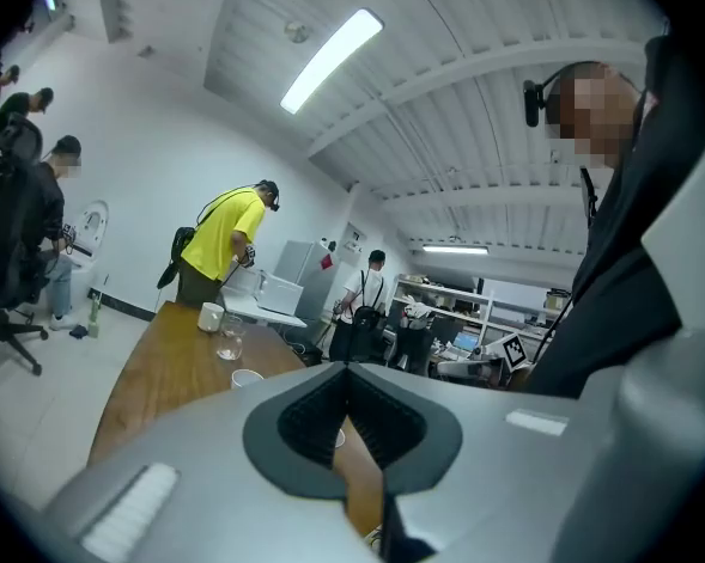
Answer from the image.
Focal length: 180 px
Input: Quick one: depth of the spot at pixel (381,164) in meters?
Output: The depth is 2.20 m.
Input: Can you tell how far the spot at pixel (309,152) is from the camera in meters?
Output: 2.10 m.
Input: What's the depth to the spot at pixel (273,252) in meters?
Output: The spot at pixel (273,252) sits about 2.12 m away.
